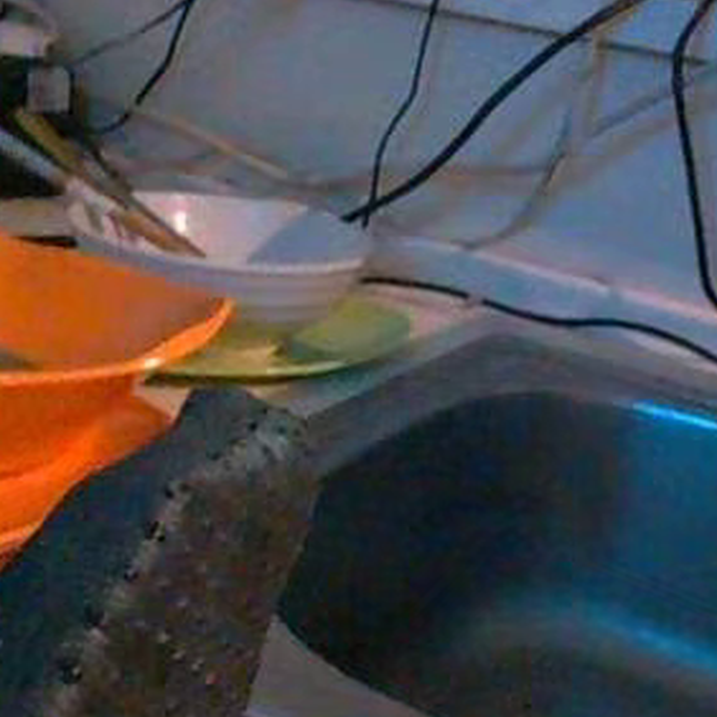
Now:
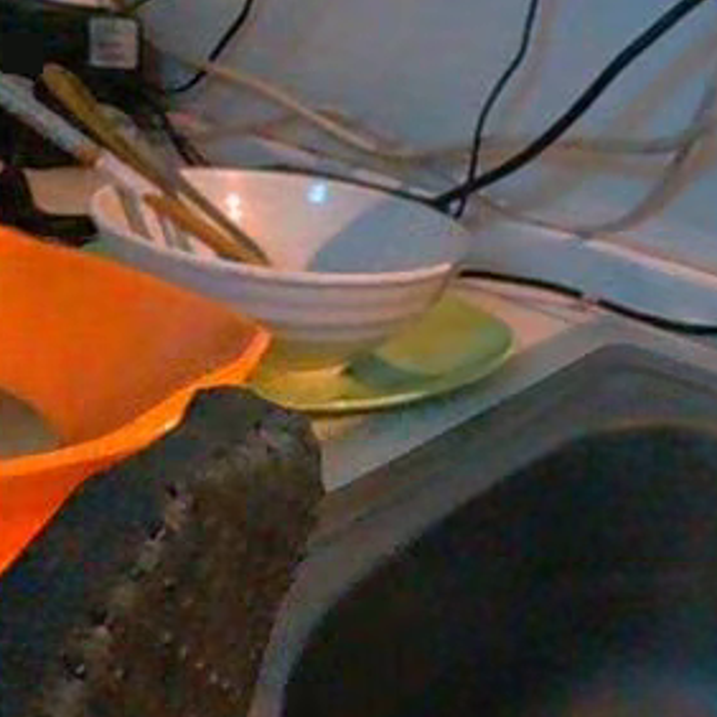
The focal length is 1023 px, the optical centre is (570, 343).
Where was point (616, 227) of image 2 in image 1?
[495, 239]
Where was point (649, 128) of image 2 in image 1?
[520, 155]
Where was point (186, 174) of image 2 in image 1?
[138, 196]
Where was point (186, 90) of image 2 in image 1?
[114, 130]
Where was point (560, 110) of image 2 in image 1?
[446, 142]
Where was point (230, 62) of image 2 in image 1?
[155, 105]
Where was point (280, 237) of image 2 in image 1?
[222, 241]
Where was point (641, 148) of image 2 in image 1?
[514, 171]
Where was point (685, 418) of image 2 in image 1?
[553, 384]
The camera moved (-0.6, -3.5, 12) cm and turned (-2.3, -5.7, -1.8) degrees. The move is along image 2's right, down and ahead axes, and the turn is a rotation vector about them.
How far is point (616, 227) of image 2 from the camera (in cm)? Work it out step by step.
In image 1: (495, 239)
Lens distortion: small
Without the rotation = (495, 239) rotated by (2.3, 5.7, 1.8) degrees = (601, 197)
Shift in y = 197 - 227 = -30 px
Pixels from centre = 197 - 343 = -146 px
Depth = (focal length * move down - pixels from centre * move ahead) / shift = (1023 * (-3.5) - (-146) * 12) / (-30) = (-3580.5 - (-1752)) / (-30) = -1828.5 / (-30) = 61.0 cm
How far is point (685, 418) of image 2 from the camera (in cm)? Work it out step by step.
In image 1: (553, 384)
Lens distortion: small
Without the rotation = (553, 384) rotated by (2.3, 5.7, 1.8) degrees = (654, 344)
Shift in y = 344 - 418 = -74 px
Pixels from centre = 344 - 343 = 1 px
Depth = (focal length * move down - pixels from centre * move ahead) / shift = (1023 * (-3.5) - 1 * 12) / (-74) = (-3580.5 - 12) / (-74) = -3592.5 / (-74) = 48.5 cm
